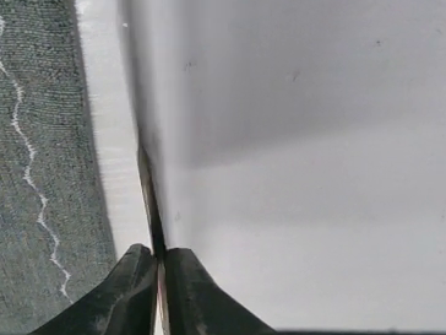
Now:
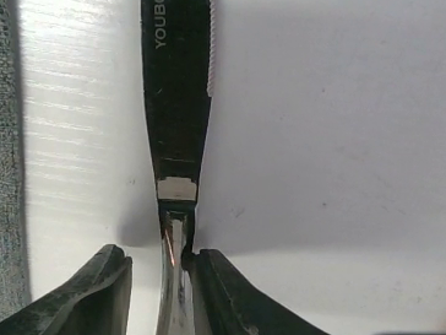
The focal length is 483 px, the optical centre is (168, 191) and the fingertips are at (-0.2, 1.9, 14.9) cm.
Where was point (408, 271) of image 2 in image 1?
out of view
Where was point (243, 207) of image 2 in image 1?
[297, 69]
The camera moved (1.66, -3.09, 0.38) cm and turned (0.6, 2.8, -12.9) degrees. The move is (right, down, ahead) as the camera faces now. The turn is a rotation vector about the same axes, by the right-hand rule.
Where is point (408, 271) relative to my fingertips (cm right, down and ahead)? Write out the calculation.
Same point in image 1: out of view, so can't triangulate
Estimated depth ≈ 15.2 cm
Right of the camera = (x − centre x) × depth ÷ focal length = (408 − 168) × 15.2 ÷ 483 = 7.6 cm
Down from the camera = (y − centre y) × depth ÷ focal length = (271 − 191) × 15.2 ÷ 483 = 2.5 cm
From the fingertips = (right, down, depth) − fingertips = (7.6, 2.5, 15.2) − (-0.2, 1.9, 14.9) = (7.8, 0.6, 0.3) cm
Would the fingertips close on that exact spot? no
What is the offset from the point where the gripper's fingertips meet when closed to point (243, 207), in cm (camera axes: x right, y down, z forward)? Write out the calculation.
Same point in image 1: (297, 69)
Lens distortion: small
Without the rotation = (297, 69) rotated by (-0.6, -2.8, 12.9) degrees = (295, 105)
Disparity in y = 105 − 207 = -102 px
Pixels from centre = 105 − 191 = -86 px
Depth = (focal length × move down − pixels from centre × move ahead) ÷ disparity = (483 × (-3.09) − (-86) × 0.38) ÷ (-102) = (-1492.47 − (-32.68)) ÷ (-102) = -1459.79 ÷ (-102) = 14.3 cm
Right of the camera = (x − centre x) × depth ÷ focal length = (243 − 168) × 14.3 ÷ 483 = 2.2 cm
Down from the camera = (y − centre y) × depth ÷ focal length = (207 − 191) × 14.3 ÷ 483 = 0.5 cm
From the fingertips = (right, down, depth) − fingertips = (2.2, 0.5, 14.3) − (-0.2, 1.9, 14.9) = (2.4, -1.4, -0.6) cm
Would the fingertips close on that exact spot? maybe
